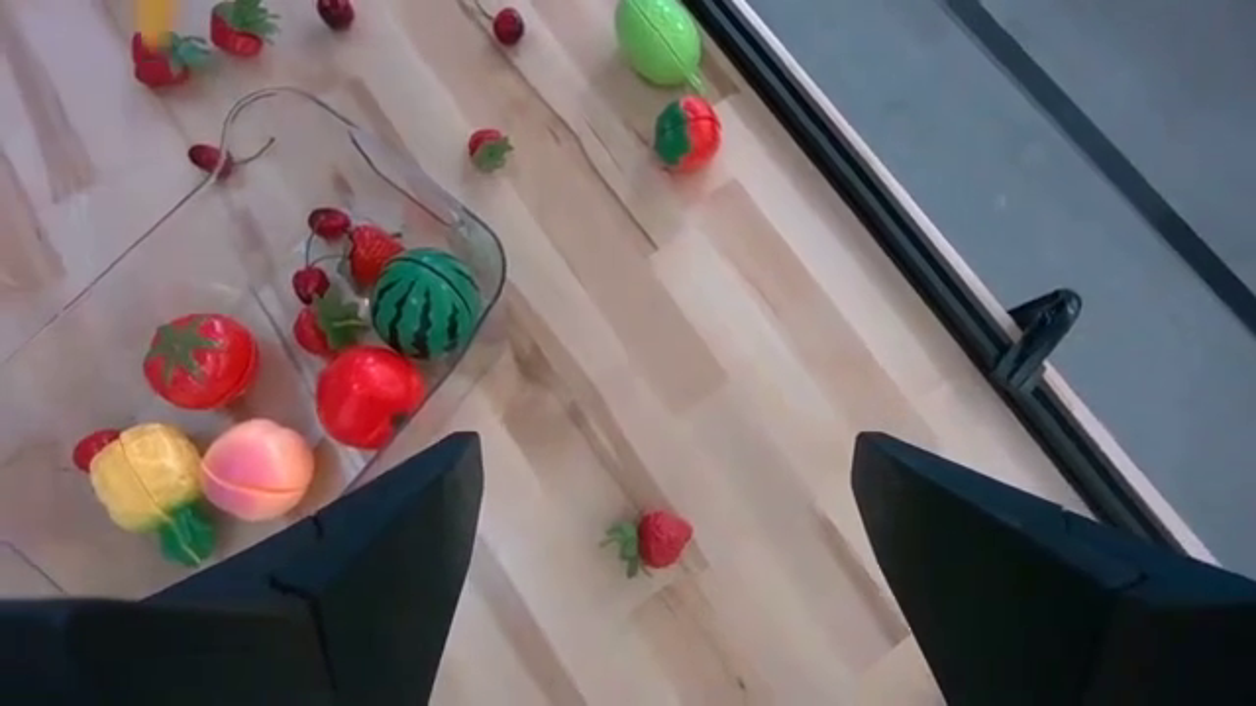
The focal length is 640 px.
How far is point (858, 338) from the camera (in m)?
0.41
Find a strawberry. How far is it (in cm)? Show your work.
Location: (652, 540)
Edges: (640, 517), (660, 568)
Size in pixels = √((660 - 640)² + (568 - 517)²) = 55 px
True size ≈ 2.9 cm
Distance = focal length × true size / size in pixels = 640 × 2.9 / 55 = 33.7 cm
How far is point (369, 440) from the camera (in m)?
0.34
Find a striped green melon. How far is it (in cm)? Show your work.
Location: (424, 301)
Edges: (371, 303), (479, 303)
Size in pixels = 479 - 371 = 108 px
True size ≈ 5.7 cm
Distance = focal length × true size / size in pixels = 640 × 5.7 / 108 = 33.8 cm
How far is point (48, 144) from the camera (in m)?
0.42
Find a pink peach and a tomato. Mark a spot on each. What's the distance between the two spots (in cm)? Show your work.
Pink peach: at (260, 459), depth ≈ 33.4 cm
Tomato: at (203, 350), depth ≈ 33.8 cm
Difference across the image ≈ 6.6 cm
Depth difference = 33.8 - 33.4 = 0.4 cm
Total distance = √(difference across the image² + depth difference²) = √(6.6² + 0.4²) = 6.6 cm
